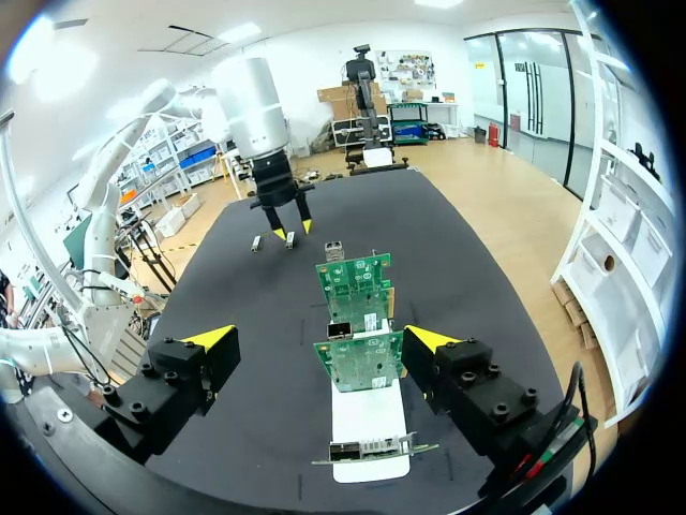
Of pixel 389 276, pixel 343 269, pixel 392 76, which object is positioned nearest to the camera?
pixel 343 269

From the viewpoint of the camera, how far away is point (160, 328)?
0.349m

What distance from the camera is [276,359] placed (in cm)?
28.0

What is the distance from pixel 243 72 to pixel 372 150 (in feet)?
7.222

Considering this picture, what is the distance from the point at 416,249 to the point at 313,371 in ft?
0.905

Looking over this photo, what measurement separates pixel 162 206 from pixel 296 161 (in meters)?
2.922

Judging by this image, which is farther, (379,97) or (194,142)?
(194,142)

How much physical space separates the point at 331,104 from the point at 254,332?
3549 millimetres

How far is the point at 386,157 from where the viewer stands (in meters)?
2.238

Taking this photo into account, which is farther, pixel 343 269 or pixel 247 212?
pixel 247 212

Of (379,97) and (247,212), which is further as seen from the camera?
(379,97)

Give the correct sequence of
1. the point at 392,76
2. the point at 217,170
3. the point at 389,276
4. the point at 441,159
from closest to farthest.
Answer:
the point at 389,276 < the point at 441,159 < the point at 392,76 < the point at 217,170

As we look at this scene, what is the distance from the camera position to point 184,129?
9.239 ft

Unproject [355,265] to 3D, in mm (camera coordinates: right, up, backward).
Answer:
(23, -13, -195)

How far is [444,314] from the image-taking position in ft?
0.924

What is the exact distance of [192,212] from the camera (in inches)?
115.61

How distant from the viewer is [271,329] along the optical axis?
1.056 ft

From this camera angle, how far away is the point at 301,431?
196 millimetres

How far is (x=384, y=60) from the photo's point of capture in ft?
9.042

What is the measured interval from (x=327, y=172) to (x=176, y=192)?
3561mm

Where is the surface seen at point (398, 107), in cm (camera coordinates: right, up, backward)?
(116.4, 237.1, -310.7)

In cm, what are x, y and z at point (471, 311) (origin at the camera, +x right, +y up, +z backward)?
(20.6, -8.9, -27.1)

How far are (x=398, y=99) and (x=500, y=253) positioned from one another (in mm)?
3319
